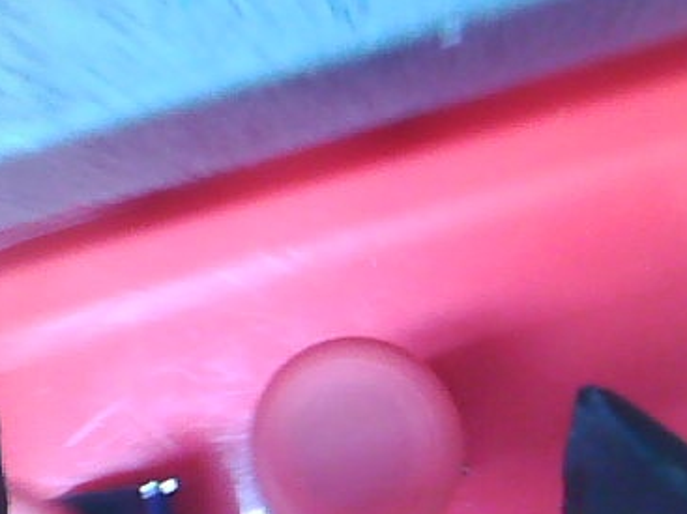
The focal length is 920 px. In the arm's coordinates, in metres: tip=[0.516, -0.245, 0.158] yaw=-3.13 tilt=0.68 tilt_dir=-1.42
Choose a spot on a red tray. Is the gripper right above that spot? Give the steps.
Red tray: pixel (626, 238)
Spot straight below the gripper: (333, 481)
Error right in the picture ≈ 0.073 m
Error up in the picture ≈ 0.061 m
Picture right, in the arm's axes = (cos(yaw), sin(yaw)) = (cos(-3.13), sin(-3.13)) = (-1.000, -0.012)
Picture up, in the arm's axes = (-sin(yaw), cos(yaw)) = (0.012, -1.000)
Move = error right × picture right + error up × picture up = 0.073 × (-1.000, -0.012) + 0.061 × (0.012, -1.000) = (-0.072, -0.062) m
Target = tip + move = (0.516, -0.245) + (-0.072, -0.062) = (0.444, -0.307) m
Length of the move = √((-0.072)² + (-0.062)²) = 0.095 m
Lined up (within 0.02 m)? 0.095 ≥ 0.02, so no
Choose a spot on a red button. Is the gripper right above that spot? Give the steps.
Red button: pixel (358, 440)
Spot straight below the gripper: (333, 481)
Error right in the picture ≈ 0.005 m
Error up in the picture ≈ 0.007 m
Picture right, in the arm's axes = (cos(yaw), sin(yaw)) = (cos(-3.13), sin(-3.13)) = (-1.000, -0.012)
Picture up, in the arm's axes = (-sin(yaw), cos(yaw)) = (0.012, -1.000)
Move = error right × picture right + error up × picture up = 0.005 × (-1.000, -0.012) + 0.007 × (0.012, -1.000) = (-0.005, -0.007) m
Target = tip + move = (0.516, -0.245) + (-0.005, -0.007) = (0.511, -0.252) m
Length of the move = √((-0.005)² + (-0.007)²) = 0.009 m
Lined up (within 0.02 m)? 0.009 < 0.02, so yes
